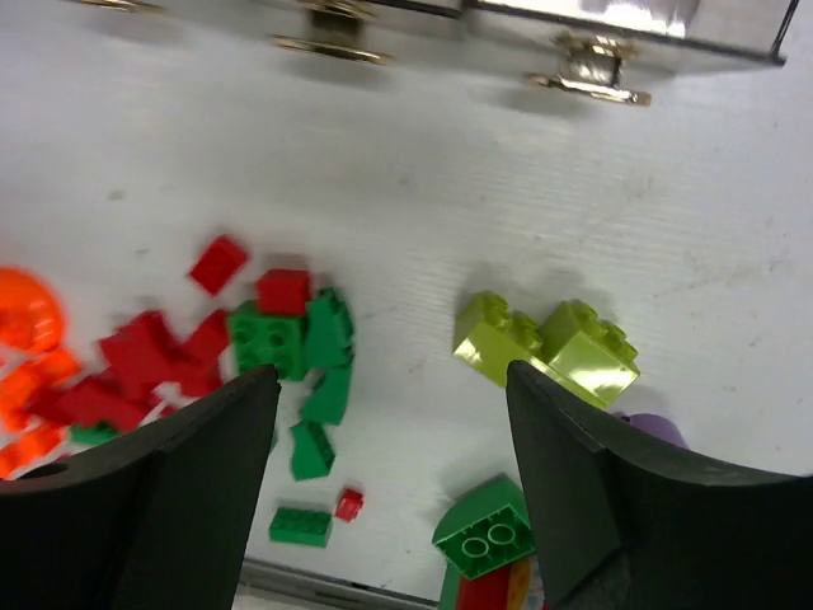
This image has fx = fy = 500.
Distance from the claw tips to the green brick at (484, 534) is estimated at 14.3 cm.
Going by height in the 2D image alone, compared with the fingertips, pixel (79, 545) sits lower.
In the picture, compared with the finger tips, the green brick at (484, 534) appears lower.
